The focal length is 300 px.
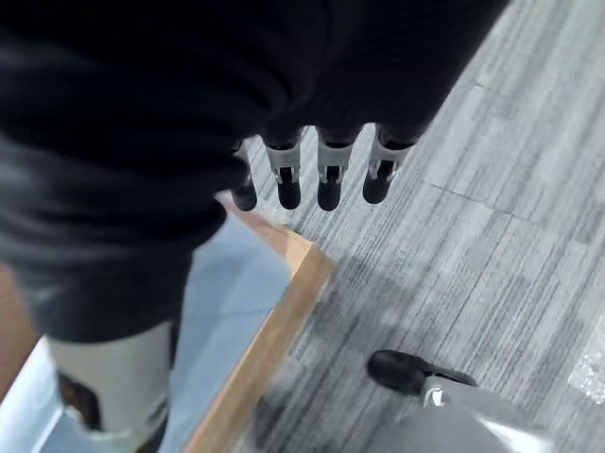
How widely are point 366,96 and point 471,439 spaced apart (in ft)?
0.794

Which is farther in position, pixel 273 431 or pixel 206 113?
pixel 273 431

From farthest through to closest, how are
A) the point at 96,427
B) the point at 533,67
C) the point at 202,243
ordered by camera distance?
the point at 533,67 → the point at 96,427 → the point at 202,243

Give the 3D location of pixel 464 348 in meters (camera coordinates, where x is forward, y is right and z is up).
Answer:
(0.544, 0.321, -0.197)

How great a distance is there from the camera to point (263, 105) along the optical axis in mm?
63

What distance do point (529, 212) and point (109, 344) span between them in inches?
26.97

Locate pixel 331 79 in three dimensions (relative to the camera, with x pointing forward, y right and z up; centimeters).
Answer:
(7.6, 1.1, 4.0)

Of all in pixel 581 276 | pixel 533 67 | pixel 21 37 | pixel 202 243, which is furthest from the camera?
pixel 533 67

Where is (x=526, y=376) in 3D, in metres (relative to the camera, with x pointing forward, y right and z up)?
(0.504, 0.403, -0.230)

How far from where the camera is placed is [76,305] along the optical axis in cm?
7.6

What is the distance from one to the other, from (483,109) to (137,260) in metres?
0.737

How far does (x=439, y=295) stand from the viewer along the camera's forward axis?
1.889 feet

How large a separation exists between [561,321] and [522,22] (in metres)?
0.597

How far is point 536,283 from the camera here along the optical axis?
52.7 cm

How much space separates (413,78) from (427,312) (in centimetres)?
58.1

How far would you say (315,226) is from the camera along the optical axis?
26.78 inches

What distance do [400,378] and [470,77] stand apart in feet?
2.020

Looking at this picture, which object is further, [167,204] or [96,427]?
[96,427]

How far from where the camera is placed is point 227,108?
0.056 meters

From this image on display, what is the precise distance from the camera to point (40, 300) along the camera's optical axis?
0.235 feet

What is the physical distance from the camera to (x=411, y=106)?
91 millimetres

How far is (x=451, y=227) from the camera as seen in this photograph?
1.947ft

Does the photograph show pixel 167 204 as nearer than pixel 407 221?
Yes
